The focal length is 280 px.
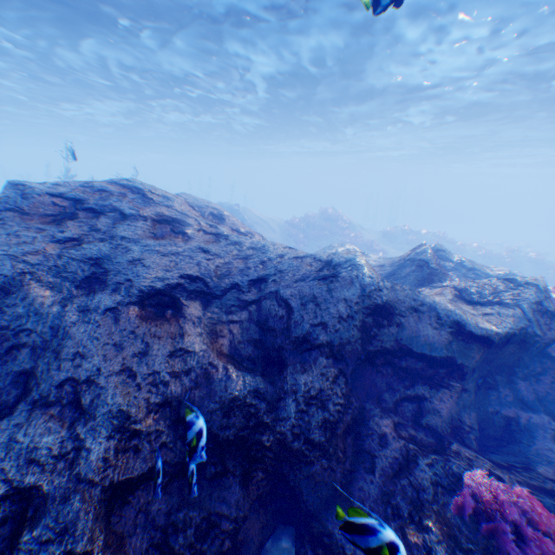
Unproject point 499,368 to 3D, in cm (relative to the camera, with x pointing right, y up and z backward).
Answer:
(446, -184, -557)

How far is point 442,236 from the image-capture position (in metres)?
27.8

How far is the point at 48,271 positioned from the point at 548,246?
58030mm

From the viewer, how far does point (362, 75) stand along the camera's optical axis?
1691cm

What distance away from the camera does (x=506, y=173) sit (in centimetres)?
6247

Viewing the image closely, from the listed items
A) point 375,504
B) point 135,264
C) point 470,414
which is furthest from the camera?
point 470,414

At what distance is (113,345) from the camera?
3.60 m

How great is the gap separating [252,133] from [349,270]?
3366cm

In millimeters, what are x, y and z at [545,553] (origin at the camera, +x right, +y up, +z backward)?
(2705, -2784, -2797)

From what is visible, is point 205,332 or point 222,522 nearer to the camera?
point 222,522

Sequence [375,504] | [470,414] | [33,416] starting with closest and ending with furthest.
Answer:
[33,416] → [375,504] → [470,414]

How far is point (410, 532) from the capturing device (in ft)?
10.5

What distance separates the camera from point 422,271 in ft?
25.0

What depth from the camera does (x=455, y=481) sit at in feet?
12.0

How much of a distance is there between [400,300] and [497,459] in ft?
9.87

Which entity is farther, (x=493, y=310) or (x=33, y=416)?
(x=493, y=310)

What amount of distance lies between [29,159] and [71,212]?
3829 inches

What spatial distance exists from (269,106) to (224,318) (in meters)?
23.9

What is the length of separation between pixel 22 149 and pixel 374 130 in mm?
67483

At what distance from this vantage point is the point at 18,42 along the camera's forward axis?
14727 mm

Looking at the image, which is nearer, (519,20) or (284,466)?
(284,466)

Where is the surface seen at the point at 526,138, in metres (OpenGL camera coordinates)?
(27.15, 15.16, -30.22)

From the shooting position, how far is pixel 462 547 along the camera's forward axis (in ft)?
9.83
